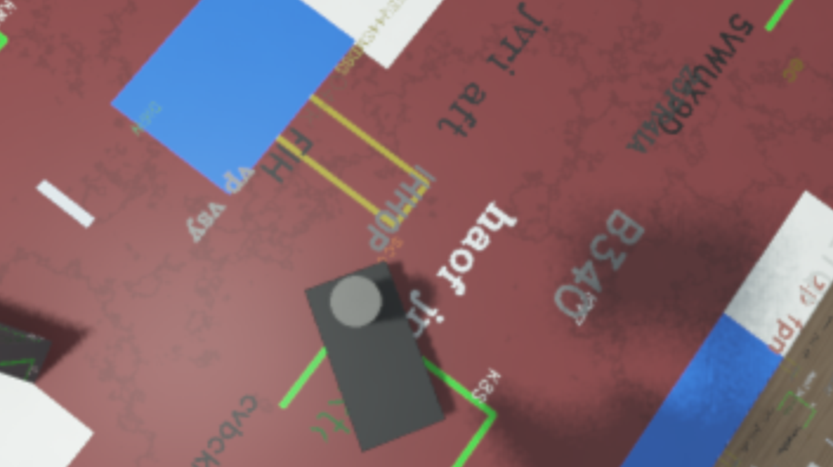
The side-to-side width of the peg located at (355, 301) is 1.8 cm.
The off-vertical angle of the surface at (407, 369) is 90°.
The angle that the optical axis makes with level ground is 81°.
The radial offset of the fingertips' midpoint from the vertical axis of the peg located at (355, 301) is 5.4 cm.
